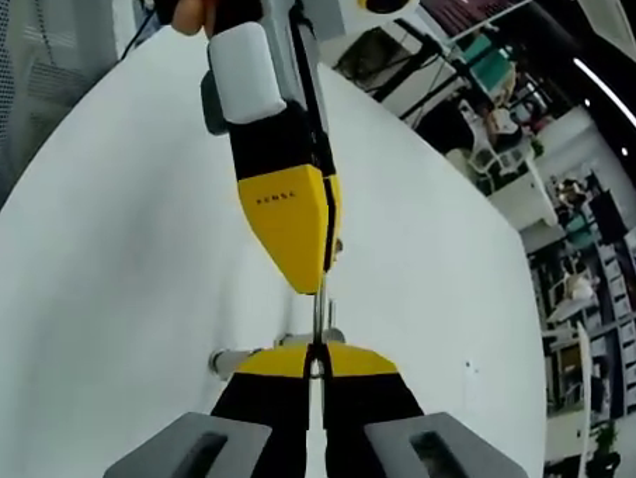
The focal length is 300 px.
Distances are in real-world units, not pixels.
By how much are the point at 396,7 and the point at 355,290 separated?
26.2 centimetres

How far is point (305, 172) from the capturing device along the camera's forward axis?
9.4 cm

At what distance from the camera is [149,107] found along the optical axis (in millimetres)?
237

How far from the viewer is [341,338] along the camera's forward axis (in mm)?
204

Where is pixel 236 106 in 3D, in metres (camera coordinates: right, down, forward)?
(-0.026, -0.042, 0.086)

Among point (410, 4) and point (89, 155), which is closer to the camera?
point (410, 4)

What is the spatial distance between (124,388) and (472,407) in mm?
459

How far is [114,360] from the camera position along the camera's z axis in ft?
0.501

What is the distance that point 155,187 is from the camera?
21.7 cm

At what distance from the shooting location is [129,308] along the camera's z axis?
17.4 centimetres

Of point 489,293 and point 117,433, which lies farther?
point 489,293

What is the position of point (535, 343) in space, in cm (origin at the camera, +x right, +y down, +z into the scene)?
(64.1, 32.4, 66.4)

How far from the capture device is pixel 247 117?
0.088 m

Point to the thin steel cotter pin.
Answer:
(318, 319)

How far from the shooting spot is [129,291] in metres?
0.178

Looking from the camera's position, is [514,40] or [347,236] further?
[514,40]

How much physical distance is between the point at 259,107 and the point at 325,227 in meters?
0.046

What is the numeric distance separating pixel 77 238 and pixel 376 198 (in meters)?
0.355
